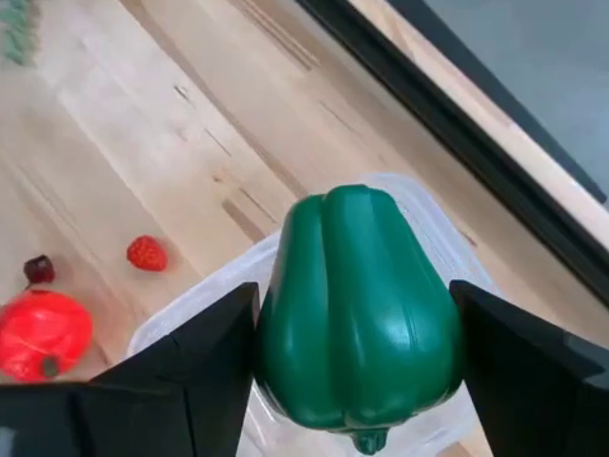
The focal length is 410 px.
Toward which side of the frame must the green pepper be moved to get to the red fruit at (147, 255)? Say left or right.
left
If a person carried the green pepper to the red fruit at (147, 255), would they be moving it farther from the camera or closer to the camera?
farther
